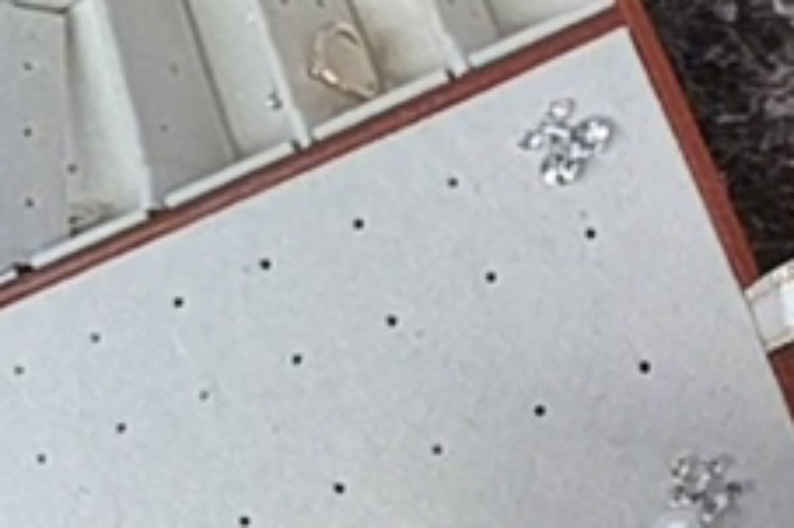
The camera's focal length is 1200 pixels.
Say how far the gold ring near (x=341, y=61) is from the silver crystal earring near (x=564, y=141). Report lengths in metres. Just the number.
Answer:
0.041
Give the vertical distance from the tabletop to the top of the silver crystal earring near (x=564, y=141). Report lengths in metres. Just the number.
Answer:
0.025
